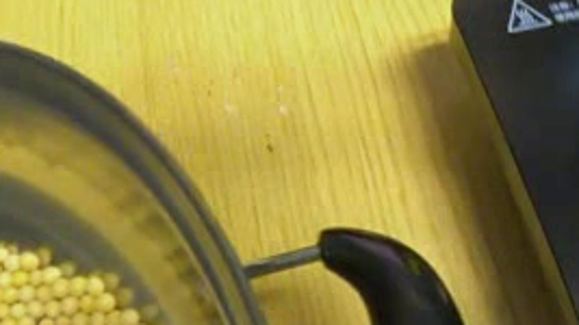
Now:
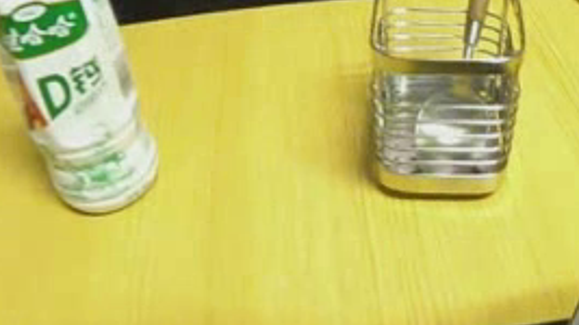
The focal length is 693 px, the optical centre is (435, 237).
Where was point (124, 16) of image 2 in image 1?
out of view
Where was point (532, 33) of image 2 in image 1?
out of view
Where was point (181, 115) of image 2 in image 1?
out of view
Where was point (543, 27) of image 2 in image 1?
out of view
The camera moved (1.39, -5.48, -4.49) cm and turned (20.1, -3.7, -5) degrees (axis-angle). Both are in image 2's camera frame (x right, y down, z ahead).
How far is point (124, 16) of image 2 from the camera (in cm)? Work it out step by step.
In image 1: out of view, so can't triangulate
Estimated depth: about 55.1 cm
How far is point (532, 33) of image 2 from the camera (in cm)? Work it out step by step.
In image 1: out of view, so can't triangulate
Estimated depth: about 50.1 cm
